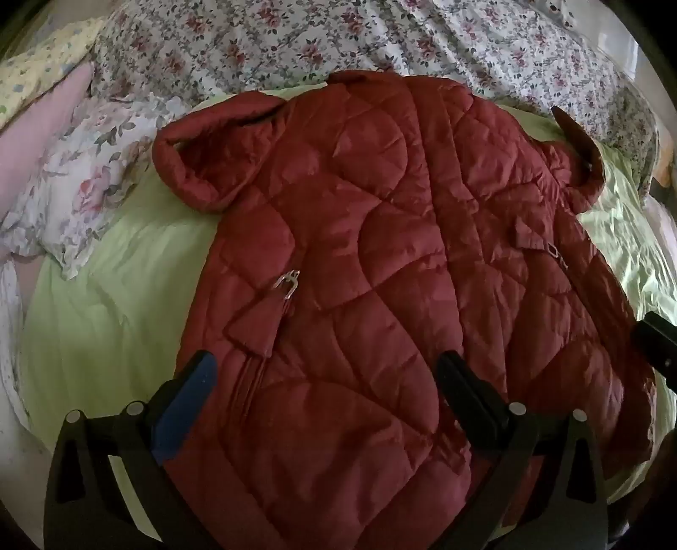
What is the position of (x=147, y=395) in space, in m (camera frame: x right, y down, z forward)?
(-0.188, 0.124, 0.205)

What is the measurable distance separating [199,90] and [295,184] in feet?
1.29

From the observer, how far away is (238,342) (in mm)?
193

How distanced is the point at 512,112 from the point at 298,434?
2.243ft

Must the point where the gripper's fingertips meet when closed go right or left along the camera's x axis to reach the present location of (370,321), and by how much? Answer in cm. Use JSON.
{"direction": "right", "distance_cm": 3.5}

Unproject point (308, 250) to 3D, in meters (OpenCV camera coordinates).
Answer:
(-0.017, -0.025, 0.244)

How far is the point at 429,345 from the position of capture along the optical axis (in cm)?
19.1

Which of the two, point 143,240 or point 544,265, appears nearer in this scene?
point 544,265

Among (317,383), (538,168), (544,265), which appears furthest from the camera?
(538,168)

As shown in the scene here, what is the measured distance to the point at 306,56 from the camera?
360 mm

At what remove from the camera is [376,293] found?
215 millimetres

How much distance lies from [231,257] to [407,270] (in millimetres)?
163

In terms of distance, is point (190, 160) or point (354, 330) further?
point (190, 160)

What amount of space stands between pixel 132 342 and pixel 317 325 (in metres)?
0.22

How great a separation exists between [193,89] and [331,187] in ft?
1.42

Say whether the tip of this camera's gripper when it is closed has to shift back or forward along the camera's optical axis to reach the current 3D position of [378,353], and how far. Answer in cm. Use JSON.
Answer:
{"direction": "forward", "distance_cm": 6.0}

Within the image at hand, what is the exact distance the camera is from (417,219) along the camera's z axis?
25.3 cm

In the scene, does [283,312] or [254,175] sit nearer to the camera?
[283,312]

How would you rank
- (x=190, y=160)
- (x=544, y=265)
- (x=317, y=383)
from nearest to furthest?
(x=317, y=383) < (x=544, y=265) < (x=190, y=160)

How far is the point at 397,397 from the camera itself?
175 mm

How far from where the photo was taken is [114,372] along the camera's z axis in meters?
0.21

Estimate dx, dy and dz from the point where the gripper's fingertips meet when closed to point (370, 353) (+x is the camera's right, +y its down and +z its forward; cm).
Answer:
(3.4, 2.3, 6.1)

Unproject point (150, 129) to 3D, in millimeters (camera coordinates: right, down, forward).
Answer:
(-353, -297, 374)

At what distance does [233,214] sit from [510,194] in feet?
1.10

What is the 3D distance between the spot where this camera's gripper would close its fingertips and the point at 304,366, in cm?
7.2

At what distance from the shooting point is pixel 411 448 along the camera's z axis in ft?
0.50

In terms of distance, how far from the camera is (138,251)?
0.963ft
